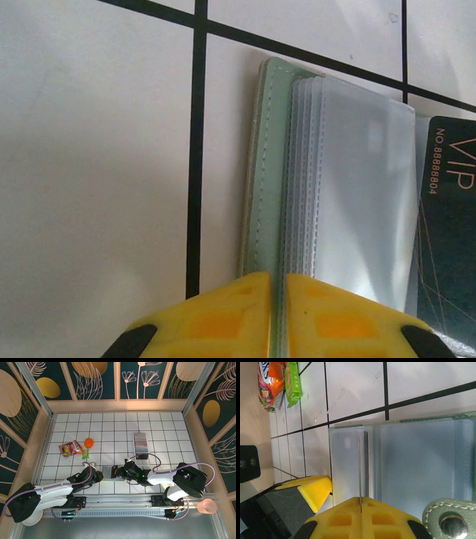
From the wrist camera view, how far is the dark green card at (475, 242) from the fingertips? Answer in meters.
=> Close to 0.086 meters.
